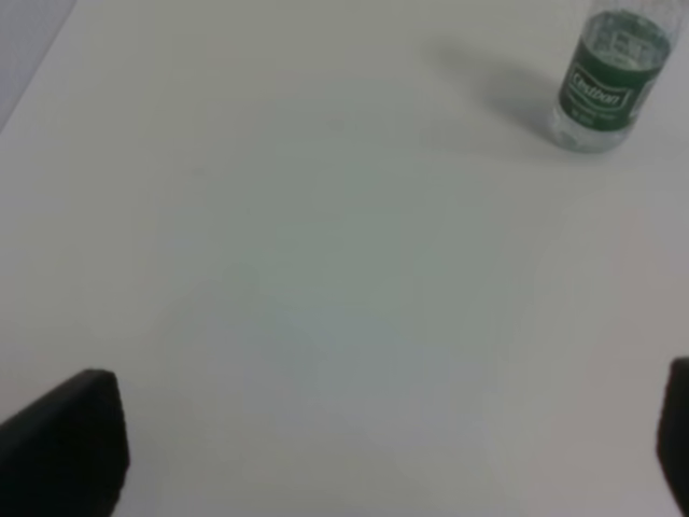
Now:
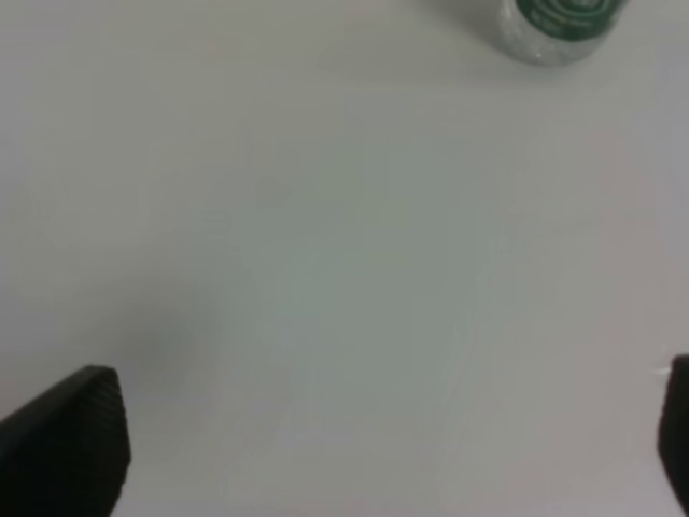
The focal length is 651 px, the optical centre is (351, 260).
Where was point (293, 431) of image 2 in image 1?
[378, 363]
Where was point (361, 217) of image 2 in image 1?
[427, 241]
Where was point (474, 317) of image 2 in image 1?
[506, 306]
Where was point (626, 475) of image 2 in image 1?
[618, 411]
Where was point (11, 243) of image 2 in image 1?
[199, 243]
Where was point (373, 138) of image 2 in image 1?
[436, 196]
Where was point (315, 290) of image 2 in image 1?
[395, 282]
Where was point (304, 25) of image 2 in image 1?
[391, 130]
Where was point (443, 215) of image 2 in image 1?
[484, 244]
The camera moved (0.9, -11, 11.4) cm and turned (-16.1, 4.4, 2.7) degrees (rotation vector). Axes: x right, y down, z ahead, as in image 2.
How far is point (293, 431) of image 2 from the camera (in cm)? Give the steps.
Same point in image 1: (378, 363)
Lens distortion: small
With the camera's turn undone = (378, 363) rotated by (16.1, -4.4, -2.7) degrees = (328, 179)
Disparity in y = 179 - 431 = -252 px
Pixels from centre = 179 - 260 = -81 px
Depth = (focal length * move down - pixels from centre * move ahead) / disparity = (651 * (-11) - (-81) * 11.4) / (-252) = (-7161 - (-923.4)) / (-252) = -6237.6 / (-252) = 24.8 cm
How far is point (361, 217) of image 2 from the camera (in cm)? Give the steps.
Same point in image 1: (427, 241)
Lens distortion: small
With the camera's turn undone = (427, 241) rotated by (16.1, -4.4, -2.7) degrees = (373, 49)
Disparity in y = 49 - 217 = -168 px
Pixels from centre = 49 - 260 = -211 px
Depth = (focal length * move down - pixels from centre * move ahead) / disparity = (651 * (-11) - (-211) * 11.4) / (-168) = (-7161 - (-2405.4)) / (-168) = -4755.6 / (-168) = 28.3 cm
